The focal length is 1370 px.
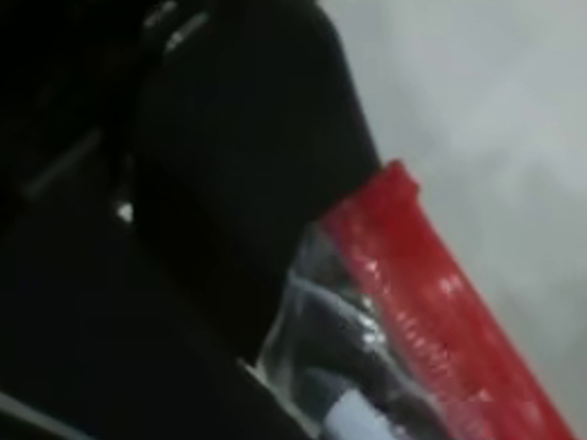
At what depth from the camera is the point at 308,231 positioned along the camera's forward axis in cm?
14.6

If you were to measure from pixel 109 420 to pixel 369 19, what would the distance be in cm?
20.8

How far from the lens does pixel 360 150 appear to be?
0.151 metres

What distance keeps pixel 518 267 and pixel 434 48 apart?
63 millimetres

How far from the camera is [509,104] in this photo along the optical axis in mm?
284

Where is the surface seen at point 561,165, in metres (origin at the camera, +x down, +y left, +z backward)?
(-0.010, -0.050, -0.268)

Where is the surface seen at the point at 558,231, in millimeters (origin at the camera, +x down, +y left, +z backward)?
(2, -48, -261)

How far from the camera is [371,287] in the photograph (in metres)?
0.142

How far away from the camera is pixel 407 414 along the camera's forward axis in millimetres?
142

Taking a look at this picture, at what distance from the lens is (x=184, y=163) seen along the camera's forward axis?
0.149m

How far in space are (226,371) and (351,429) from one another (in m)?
0.017

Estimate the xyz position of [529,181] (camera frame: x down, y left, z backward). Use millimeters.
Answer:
(-7, -45, -270)

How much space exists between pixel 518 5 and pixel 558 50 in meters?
0.018

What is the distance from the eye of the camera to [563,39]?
28.4 cm

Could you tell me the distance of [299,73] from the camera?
15.3 cm

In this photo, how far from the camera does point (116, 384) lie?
130 millimetres

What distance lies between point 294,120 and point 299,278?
1.8 cm
